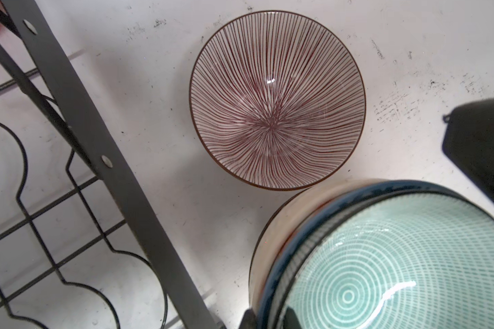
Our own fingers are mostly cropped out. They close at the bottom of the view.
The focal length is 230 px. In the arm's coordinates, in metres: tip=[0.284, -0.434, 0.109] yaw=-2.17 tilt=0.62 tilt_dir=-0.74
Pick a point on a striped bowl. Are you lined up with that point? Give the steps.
Striped bowl: pixel (277, 99)
Going straight down, the gripper lands at: (266, 320)
Offset right in the picture ≈ 0.017 m
Offset up in the picture ≈ 0.134 m
Picture right, in the arm's axes = (cos(yaw), sin(yaw)) = (cos(-2.17), sin(-2.17)) = (-0.564, -0.826)
Picture up, in the arm's axes = (-sin(yaw), cos(yaw)) = (0.826, -0.564)
Move = offset right × picture right + offset up × picture up = 0.017 × (-0.564, -0.826) + 0.134 × (0.826, -0.564) = (0.101, -0.090) m
Target = tip + move = (0.284, -0.434) + (0.101, -0.090) = (0.385, -0.524) m
Distance to move = √(0.101² + (-0.090)²) = 0.135 m
Lined up (within 0.02 m)? 0.135 ≥ 0.02, so no
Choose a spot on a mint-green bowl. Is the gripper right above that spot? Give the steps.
Mint-green bowl: pixel (402, 299)
Going straight down, the gripper lands at: (266, 320)
Offset right in the picture ≈ 0.076 m
Offset up in the picture ≈ -0.001 m
Picture right, in the arm's axes = (cos(yaw), sin(yaw)) = (cos(-2.17), sin(-2.17)) = (-0.564, -0.826)
Picture up, in the arm's axes = (-sin(yaw), cos(yaw)) = (0.826, -0.564)
Move = offset right × picture right + offset up × picture up = 0.076 × (-0.564, -0.826) + (-0.001) × (0.826, -0.564) = (-0.044, -0.062) m
Target = tip + move = (0.284, -0.434) + (-0.044, -0.062) = (0.240, -0.496) m
Distance to move = √((-0.044)² + (-0.062)²) = 0.076 m
Lined up (within 0.02 m)? 0.076 ≥ 0.02, so no
